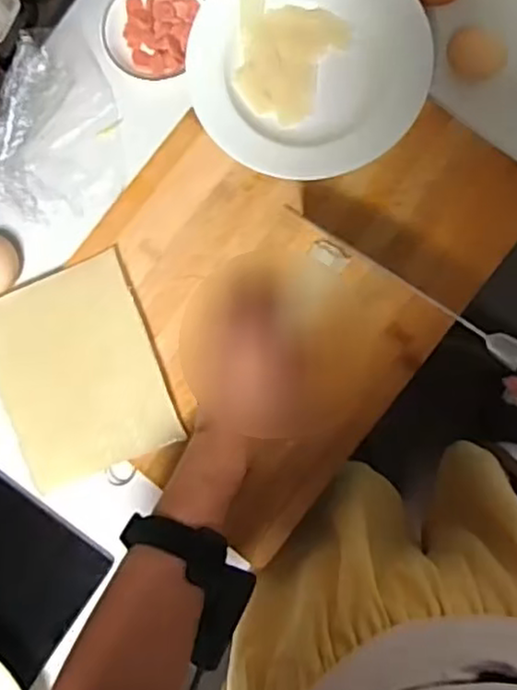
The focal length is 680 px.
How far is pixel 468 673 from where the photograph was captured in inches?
15.30

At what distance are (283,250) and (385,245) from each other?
9.2cm

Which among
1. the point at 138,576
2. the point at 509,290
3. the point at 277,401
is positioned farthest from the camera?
the point at 509,290

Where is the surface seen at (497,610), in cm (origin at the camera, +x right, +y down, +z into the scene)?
(15.3, 16.8, 43.2)

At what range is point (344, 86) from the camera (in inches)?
23.17

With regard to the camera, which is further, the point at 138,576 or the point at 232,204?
the point at 232,204

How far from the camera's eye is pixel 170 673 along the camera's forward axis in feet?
1.300

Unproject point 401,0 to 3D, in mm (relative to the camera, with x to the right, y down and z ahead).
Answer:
(122, -293, 559)

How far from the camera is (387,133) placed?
1.903ft

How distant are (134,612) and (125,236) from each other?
0.334 m

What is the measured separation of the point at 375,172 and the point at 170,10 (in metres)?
0.246

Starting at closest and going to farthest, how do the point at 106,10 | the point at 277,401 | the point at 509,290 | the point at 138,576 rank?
the point at 138,576, the point at 277,401, the point at 106,10, the point at 509,290

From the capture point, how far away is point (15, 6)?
60.5 cm

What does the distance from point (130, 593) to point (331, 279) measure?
0.983 feet

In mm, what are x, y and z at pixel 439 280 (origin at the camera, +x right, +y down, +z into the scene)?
(155, -56, 571)

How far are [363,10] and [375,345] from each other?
290 millimetres

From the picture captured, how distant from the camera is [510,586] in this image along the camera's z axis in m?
0.450

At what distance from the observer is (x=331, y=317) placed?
58.2 cm

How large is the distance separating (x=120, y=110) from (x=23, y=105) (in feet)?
0.281

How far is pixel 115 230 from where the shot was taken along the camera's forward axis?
0.618 m

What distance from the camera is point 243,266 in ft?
1.957

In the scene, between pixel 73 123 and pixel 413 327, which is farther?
pixel 73 123
